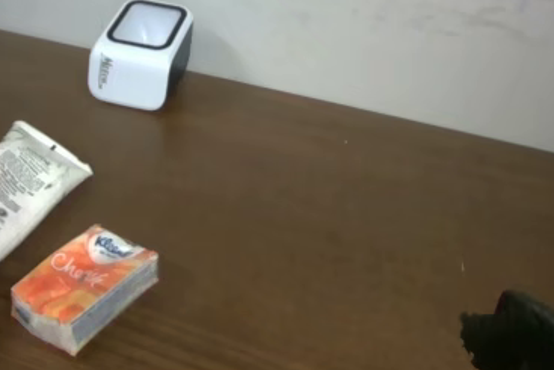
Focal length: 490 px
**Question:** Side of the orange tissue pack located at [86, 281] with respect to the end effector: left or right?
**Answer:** left

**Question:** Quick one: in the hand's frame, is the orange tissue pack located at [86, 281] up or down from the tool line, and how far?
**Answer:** down: 124 millimetres

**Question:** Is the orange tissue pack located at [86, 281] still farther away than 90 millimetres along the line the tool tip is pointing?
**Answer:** yes

